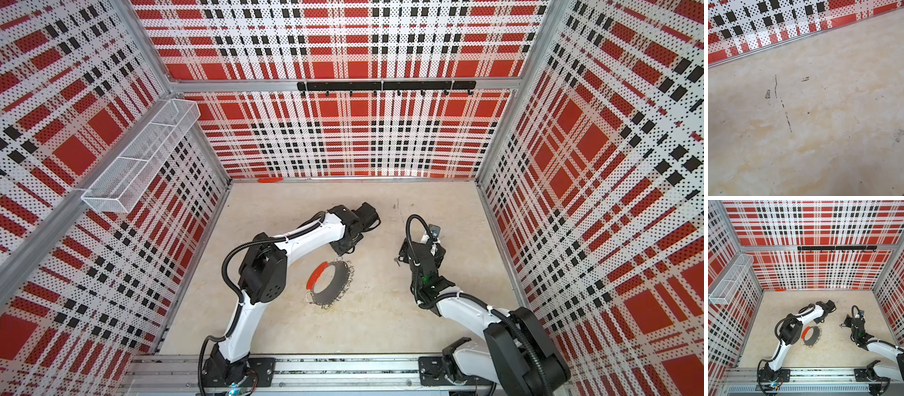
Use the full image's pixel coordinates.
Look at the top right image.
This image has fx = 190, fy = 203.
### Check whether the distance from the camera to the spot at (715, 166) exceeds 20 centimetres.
Yes

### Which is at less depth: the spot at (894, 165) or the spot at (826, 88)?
The spot at (894, 165)

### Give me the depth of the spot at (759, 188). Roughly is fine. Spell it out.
Twenty-four centimetres

